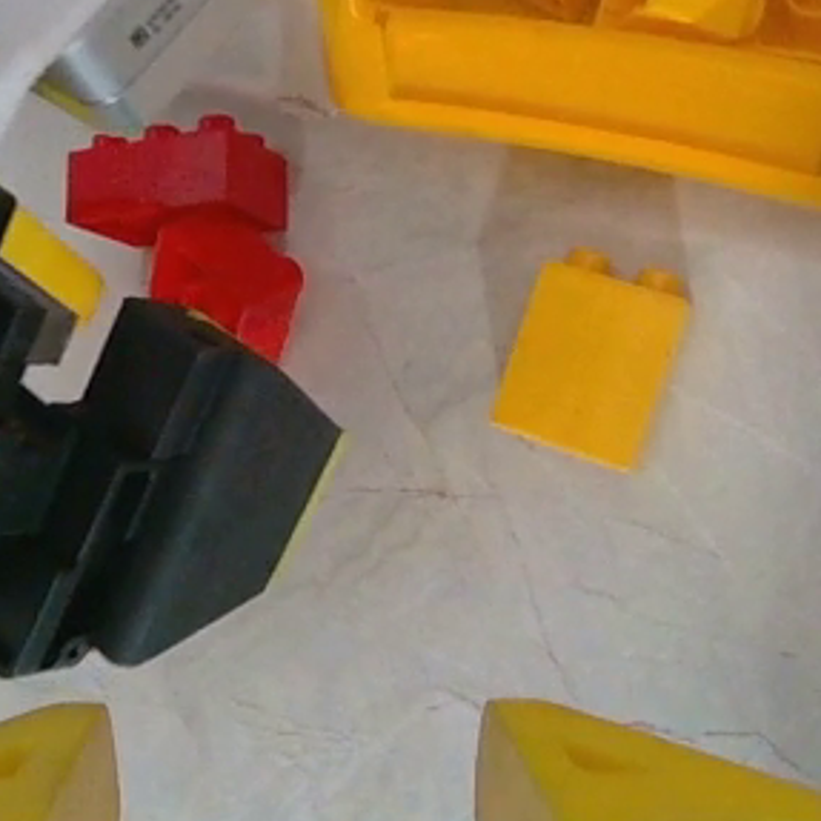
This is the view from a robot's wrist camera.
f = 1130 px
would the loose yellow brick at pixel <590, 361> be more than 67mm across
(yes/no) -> no
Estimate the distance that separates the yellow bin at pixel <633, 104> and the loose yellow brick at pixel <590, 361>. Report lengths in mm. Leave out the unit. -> 55
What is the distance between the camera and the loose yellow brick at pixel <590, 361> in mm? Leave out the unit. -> 239
